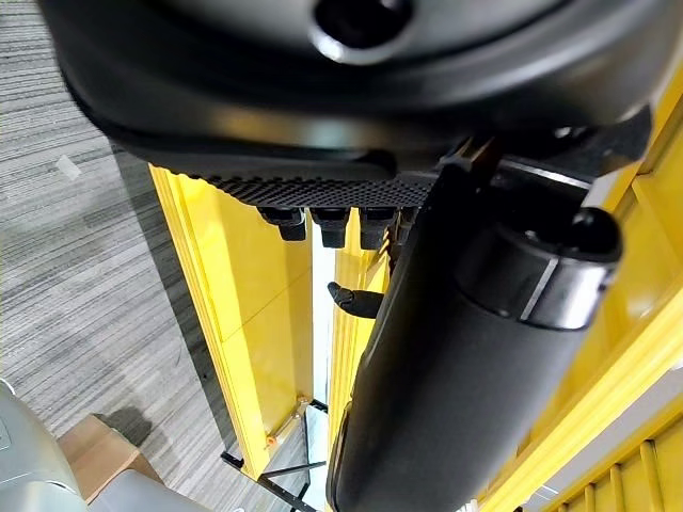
**Is the spot at pixel x=443, y=483 or is the spot at pixel x=34, y=476 the farther one from the camera?**
The spot at pixel x=34, y=476 is the farther one.

**which of the spot at pixel x=50, y=140 and the spot at pixel x=235, y=277 does the camera see from farther away**
The spot at pixel x=235, y=277 is further.

**What depth would a depth sensor at the camera report for the spot at pixel x=340, y=446? Round it.**
Roughly 0.10 m.

**i need the depth for the spot at pixel x=137, y=372
Round it.**
I'd estimate 0.83 m.

**Report the depth value at the spot at pixel x=72, y=494. Round it.**
Looks like 0.26 m.

